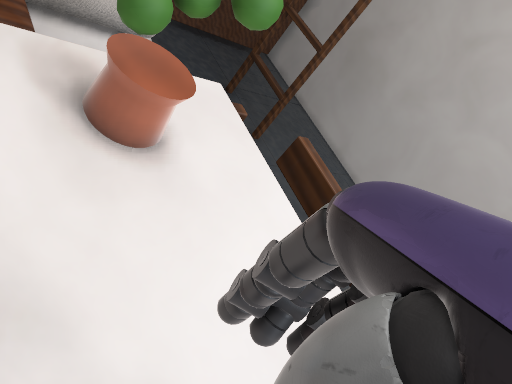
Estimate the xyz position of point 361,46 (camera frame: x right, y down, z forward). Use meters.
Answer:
(0.644, -0.889, 2.847)

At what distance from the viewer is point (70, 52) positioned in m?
0.676

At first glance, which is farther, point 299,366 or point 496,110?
point 496,110

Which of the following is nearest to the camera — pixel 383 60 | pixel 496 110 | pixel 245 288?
pixel 245 288

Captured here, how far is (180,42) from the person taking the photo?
269.7 centimetres

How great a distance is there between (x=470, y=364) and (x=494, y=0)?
2668mm

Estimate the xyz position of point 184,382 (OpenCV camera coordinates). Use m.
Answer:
(-0.067, 0.178, 0.436)

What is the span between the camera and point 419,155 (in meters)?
2.549

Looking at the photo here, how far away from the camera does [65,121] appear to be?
1.884ft

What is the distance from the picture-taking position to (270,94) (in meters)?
2.971

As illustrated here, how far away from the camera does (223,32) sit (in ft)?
9.649

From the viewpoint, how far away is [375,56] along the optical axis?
2774 millimetres

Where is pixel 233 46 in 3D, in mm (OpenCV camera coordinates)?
(-152, -980, 3140)

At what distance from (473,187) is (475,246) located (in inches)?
96.33

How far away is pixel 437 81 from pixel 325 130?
75.9 centimetres

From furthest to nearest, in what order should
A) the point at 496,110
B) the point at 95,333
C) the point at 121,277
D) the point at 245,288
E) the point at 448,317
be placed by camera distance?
the point at 496,110, the point at 121,277, the point at 95,333, the point at 245,288, the point at 448,317

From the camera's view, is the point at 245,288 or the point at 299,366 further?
the point at 245,288

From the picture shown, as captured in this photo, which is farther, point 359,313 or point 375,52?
point 375,52

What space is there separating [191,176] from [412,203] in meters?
0.512

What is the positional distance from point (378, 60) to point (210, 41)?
1051mm

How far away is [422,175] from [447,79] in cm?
52.0

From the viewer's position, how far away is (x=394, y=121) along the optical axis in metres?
2.666

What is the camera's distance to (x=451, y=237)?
0.131 metres
